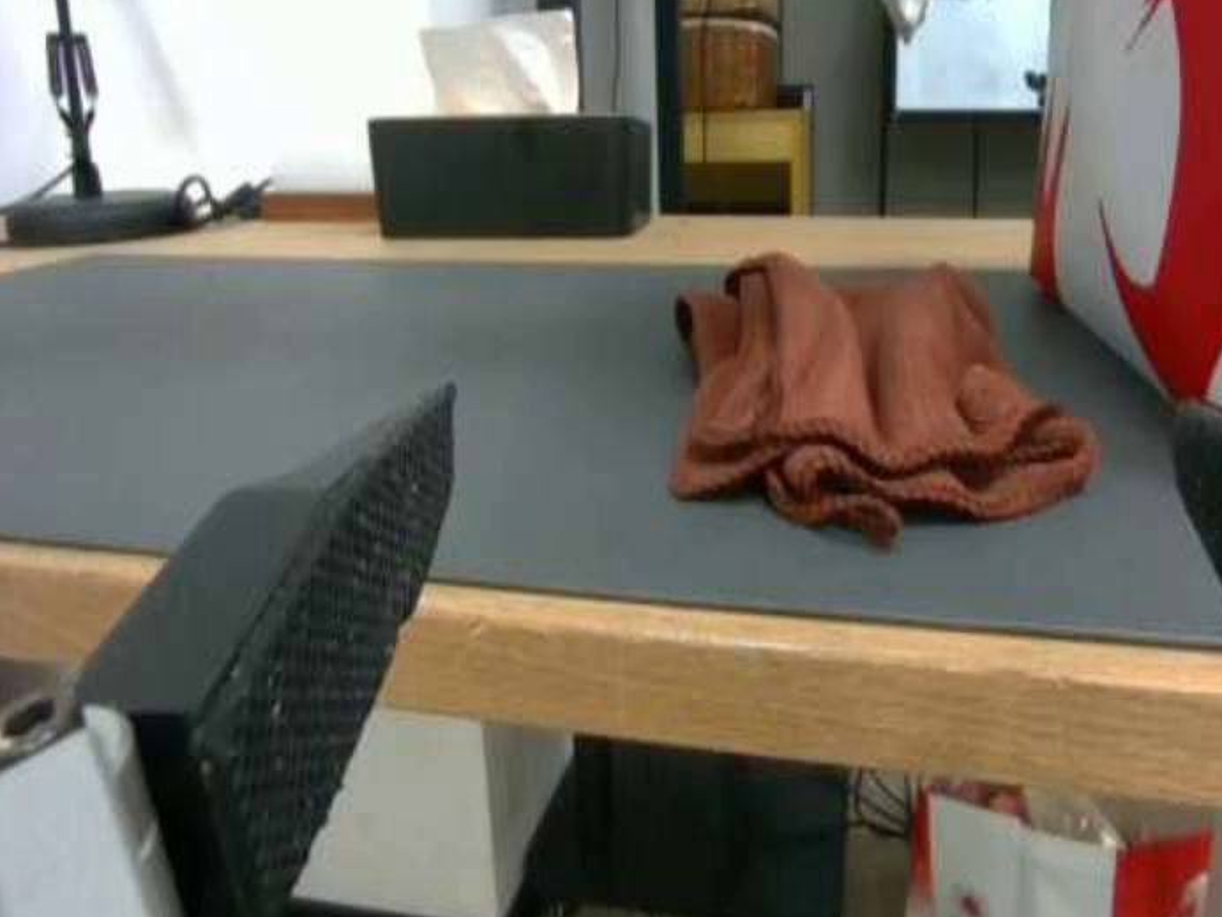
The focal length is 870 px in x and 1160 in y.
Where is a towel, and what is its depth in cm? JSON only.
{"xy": [837, 416], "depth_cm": 25.9}
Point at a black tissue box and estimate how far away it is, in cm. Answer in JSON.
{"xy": [532, 174], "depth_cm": 75.5}
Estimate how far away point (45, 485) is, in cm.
28.5
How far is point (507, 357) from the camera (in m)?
0.416
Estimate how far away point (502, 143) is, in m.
0.750
